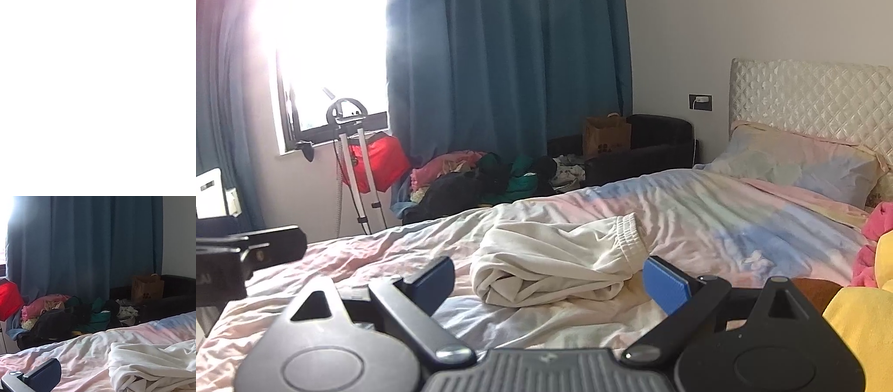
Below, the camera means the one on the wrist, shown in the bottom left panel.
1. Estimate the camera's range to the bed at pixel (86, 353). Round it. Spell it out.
eighty-one centimetres
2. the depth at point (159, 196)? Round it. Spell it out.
two hundred seven centimetres
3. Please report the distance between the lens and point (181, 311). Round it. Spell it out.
one hundred sixty centimetres
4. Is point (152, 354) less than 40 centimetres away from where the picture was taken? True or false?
false
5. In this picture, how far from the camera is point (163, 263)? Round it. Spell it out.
two hundred twenty-seven centimetres
